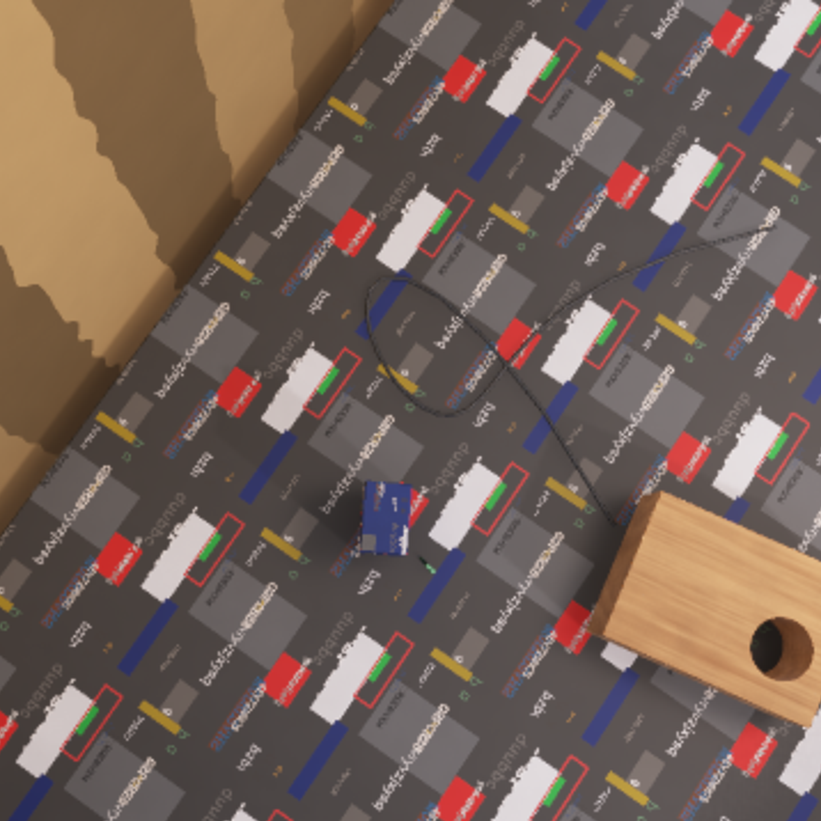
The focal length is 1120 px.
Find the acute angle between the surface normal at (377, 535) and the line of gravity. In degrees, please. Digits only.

0

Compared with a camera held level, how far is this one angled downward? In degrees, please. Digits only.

81

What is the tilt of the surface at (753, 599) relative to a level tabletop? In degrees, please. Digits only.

0

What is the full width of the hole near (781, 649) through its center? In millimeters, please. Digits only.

46

